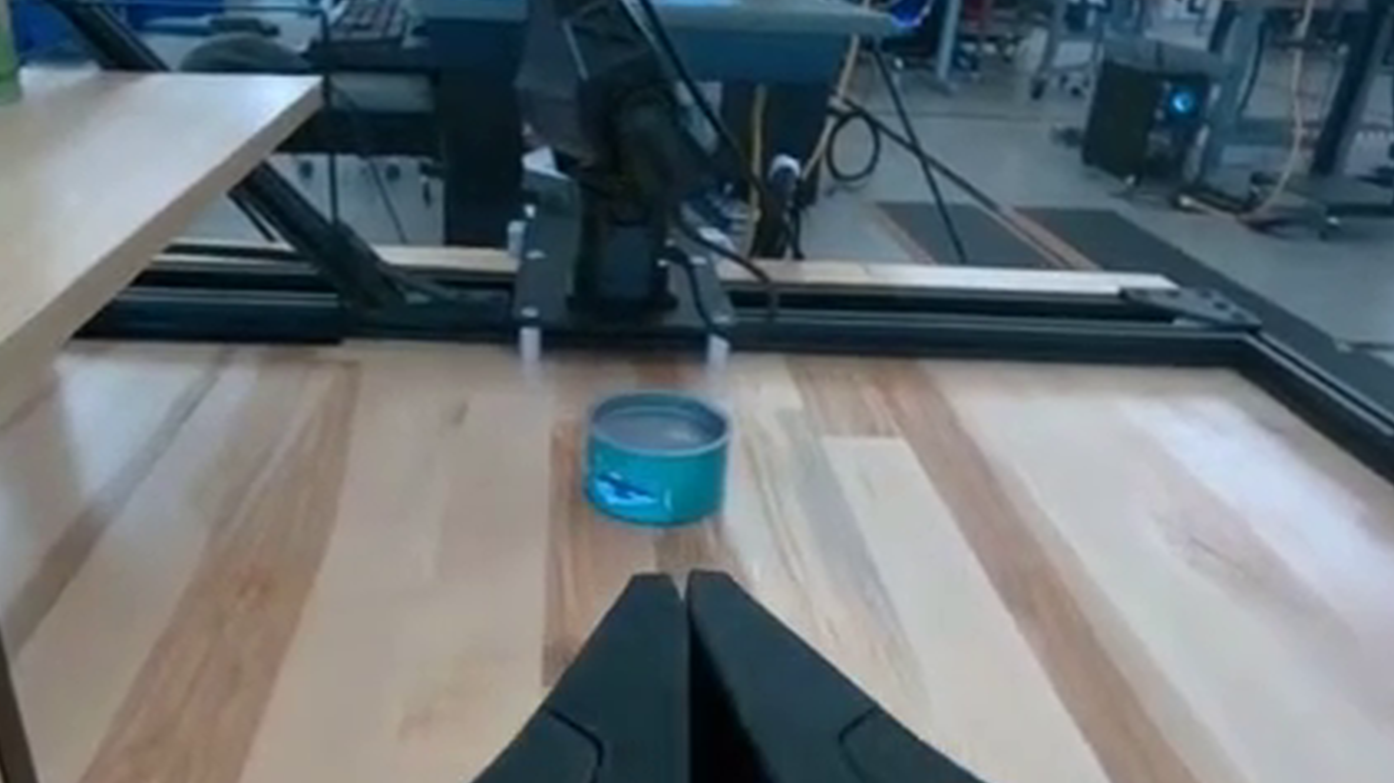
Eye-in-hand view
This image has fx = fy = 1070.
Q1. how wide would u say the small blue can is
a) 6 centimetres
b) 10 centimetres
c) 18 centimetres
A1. a

